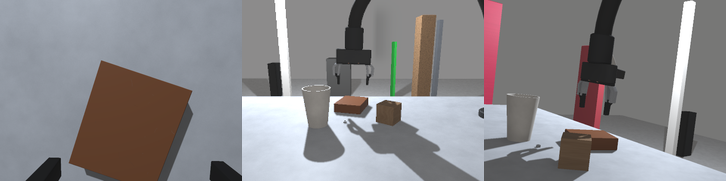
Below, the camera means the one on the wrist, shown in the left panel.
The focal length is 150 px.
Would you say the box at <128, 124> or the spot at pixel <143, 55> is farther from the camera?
The spot at pixel <143, 55>.
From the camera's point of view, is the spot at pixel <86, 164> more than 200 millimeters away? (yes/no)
No.
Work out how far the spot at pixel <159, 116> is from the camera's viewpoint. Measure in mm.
155 millimeters.
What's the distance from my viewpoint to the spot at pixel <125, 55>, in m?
0.181 meters.
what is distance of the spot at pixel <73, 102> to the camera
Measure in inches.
7.4 inches.
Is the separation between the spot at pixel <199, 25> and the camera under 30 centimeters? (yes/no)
Yes.
